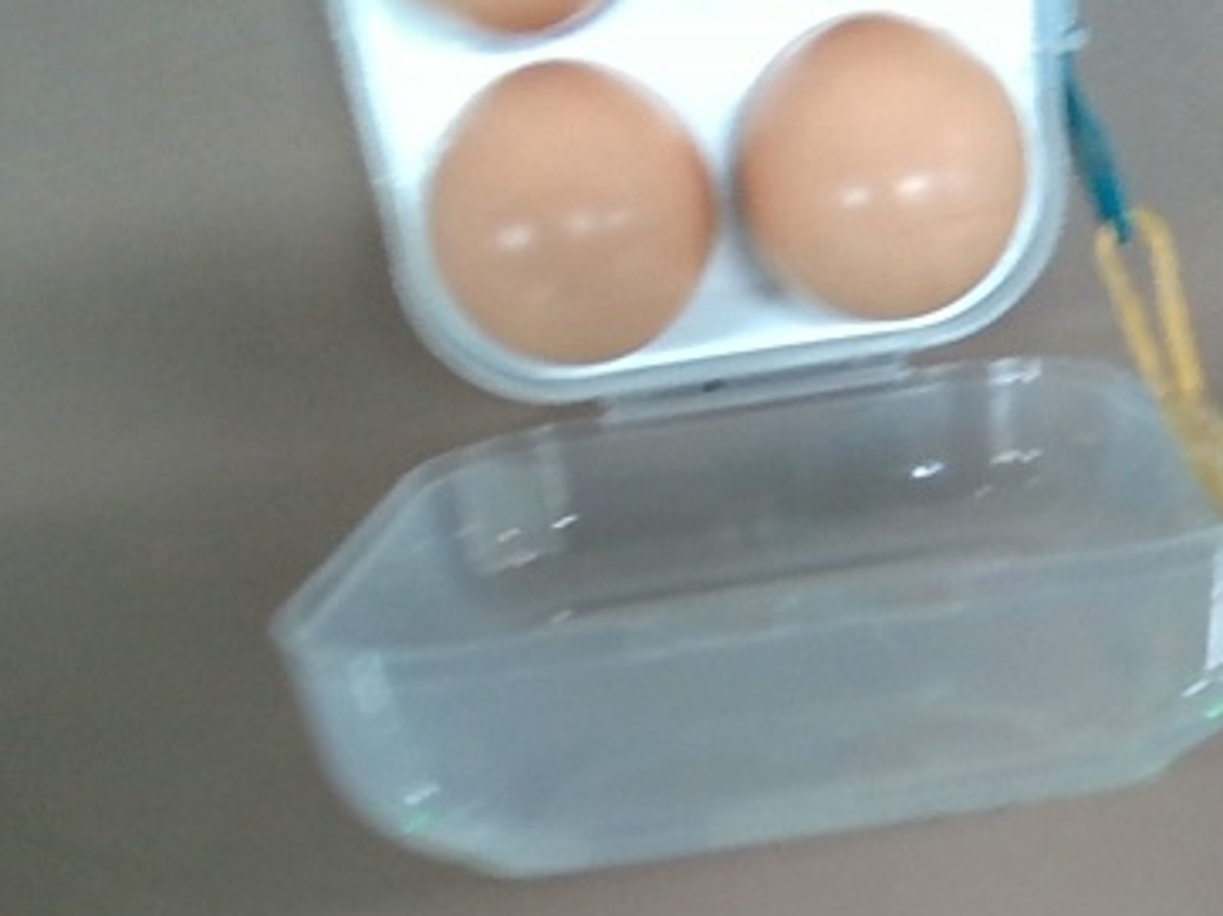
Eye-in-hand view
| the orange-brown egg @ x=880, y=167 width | 4.0cm |
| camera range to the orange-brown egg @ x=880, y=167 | 17.5cm |
